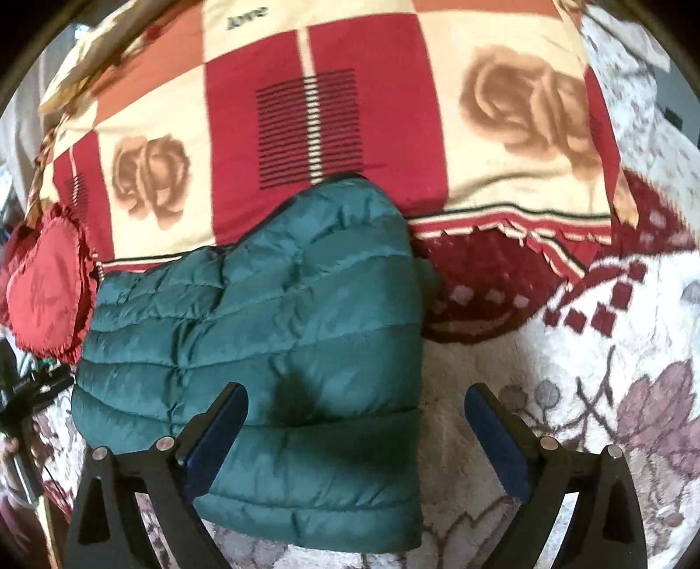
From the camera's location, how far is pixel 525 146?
0.636 feet

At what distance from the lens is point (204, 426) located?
0.248 ft

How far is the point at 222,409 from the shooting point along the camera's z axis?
0.09 metres

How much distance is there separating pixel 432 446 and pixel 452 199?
229 millimetres

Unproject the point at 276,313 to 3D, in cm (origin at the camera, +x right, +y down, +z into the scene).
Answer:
(-5.2, 0.2, 18.0)

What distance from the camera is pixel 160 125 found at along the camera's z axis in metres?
0.24

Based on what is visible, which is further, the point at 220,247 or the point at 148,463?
the point at 220,247

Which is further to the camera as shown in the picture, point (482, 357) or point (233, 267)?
point (233, 267)

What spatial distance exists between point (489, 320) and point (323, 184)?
187 mm

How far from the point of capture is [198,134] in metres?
0.25

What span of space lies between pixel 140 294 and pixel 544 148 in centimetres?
46.4

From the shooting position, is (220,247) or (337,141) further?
(220,247)

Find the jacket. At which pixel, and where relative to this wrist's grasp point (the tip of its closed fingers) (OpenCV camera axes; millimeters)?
[271, 333], offset (-54, -21, 42)

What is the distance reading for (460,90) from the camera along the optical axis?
0.20 m

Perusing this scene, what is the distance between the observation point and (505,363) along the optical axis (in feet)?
0.62

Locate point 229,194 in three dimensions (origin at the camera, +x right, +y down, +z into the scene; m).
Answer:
(-0.149, -0.141, 0.282)

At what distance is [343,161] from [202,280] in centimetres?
18.4

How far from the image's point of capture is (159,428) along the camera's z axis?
149mm
